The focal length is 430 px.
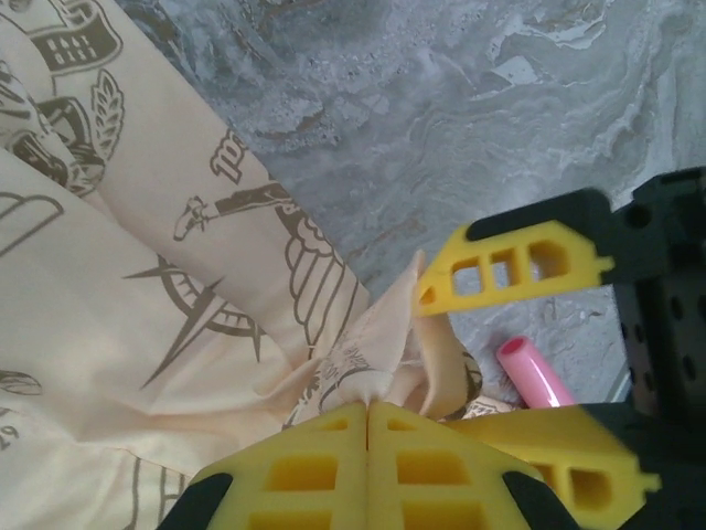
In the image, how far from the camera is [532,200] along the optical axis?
0.928 ft

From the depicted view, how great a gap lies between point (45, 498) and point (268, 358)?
94 mm

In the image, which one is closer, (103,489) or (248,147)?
(103,489)

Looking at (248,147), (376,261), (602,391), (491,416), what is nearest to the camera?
(491,416)

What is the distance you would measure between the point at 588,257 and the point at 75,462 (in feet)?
0.62

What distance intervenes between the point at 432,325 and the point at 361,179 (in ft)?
0.39

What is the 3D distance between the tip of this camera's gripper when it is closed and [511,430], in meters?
0.06

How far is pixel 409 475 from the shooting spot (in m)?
0.07

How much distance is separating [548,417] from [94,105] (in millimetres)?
219

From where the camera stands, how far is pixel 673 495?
9.9cm

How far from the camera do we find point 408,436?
0.243 ft

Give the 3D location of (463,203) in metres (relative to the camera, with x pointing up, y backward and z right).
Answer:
(0.037, -0.262, 0.064)

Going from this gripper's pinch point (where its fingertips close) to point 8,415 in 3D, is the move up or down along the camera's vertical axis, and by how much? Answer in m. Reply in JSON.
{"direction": "down", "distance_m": 0.020}

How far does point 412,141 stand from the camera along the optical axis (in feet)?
0.82

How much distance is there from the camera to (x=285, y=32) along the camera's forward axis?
0.22 m

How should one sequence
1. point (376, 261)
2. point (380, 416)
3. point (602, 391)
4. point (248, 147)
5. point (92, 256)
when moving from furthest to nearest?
point (602, 391), point (376, 261), point (248, 147), point (92, 256), point (380, 416)

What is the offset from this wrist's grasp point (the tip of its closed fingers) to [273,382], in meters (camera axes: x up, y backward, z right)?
(-0.014, -0.087, -0.037)

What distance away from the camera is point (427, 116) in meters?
0.26

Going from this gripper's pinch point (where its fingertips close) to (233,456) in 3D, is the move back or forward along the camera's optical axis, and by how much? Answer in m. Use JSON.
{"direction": "back", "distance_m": 0.024}

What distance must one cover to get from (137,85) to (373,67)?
0.12 metres

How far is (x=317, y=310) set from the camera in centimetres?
21.3

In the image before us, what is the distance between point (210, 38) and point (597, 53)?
27.5cm

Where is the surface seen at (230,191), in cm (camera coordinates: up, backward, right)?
(3.5, -20.6, -6.1)

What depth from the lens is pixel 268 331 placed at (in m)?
0.20

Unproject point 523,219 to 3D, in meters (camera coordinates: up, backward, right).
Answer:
(0.013, -0.119, 0.046)

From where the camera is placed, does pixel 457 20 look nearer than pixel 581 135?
Yes

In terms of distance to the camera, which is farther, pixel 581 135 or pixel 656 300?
pixel 581 135
